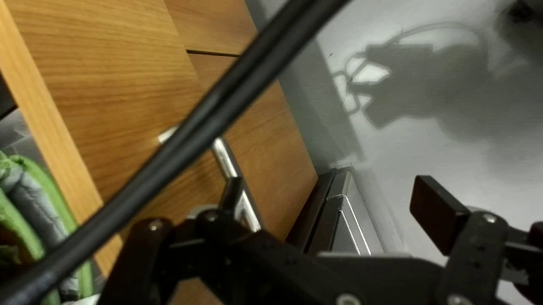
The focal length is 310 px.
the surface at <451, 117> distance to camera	84.4 centimetres
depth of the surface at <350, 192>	77.0 centimetres
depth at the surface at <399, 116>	88.7 centimetres
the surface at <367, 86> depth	89.7 centimetres
